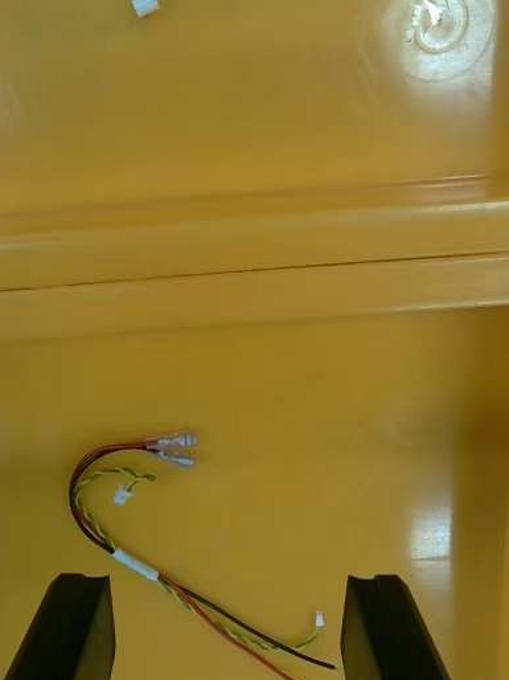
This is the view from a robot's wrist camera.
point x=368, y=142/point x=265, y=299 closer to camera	Point x=265, y=299.
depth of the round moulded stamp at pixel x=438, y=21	7 inches.
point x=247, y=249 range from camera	6 inches.
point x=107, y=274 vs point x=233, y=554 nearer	Point x=107, y=274.
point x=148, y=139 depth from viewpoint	8 inches.
